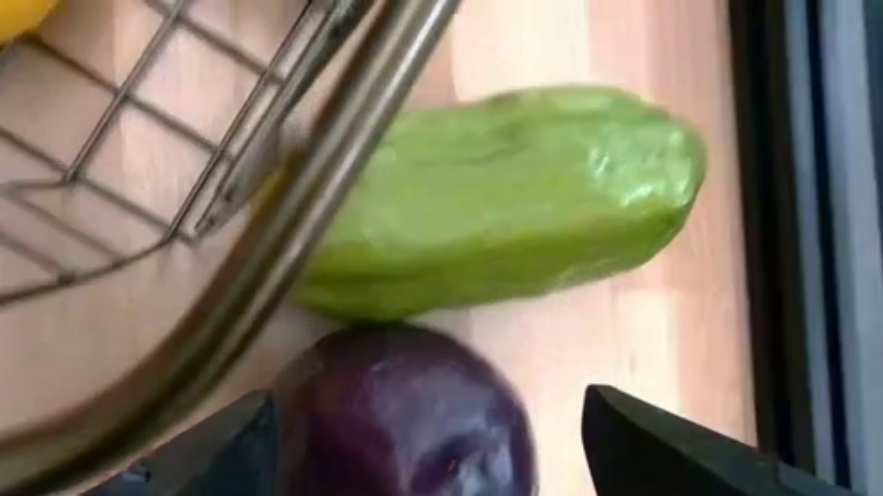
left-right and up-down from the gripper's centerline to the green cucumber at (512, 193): Right by 2.0 centimeters, up by 3.8 centimeters.
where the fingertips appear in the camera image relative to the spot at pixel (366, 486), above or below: Above.
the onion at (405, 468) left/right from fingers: Left by 0.4 centimeters.
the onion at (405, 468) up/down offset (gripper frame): Down by 1.2 centimeters.
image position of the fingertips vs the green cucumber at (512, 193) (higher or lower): Lower.
